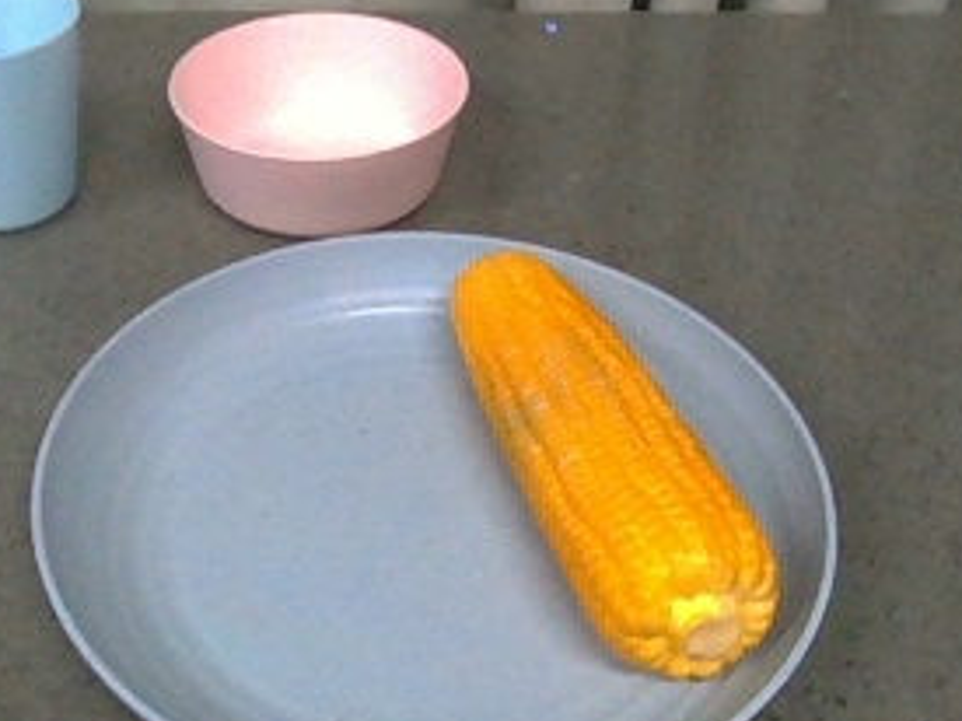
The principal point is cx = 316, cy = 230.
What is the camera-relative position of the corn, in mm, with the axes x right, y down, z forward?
[87, 82, 343]

